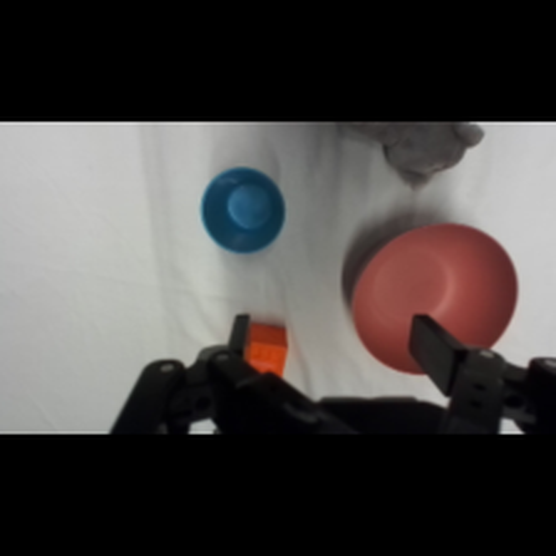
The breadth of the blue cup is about 9.1 cm.
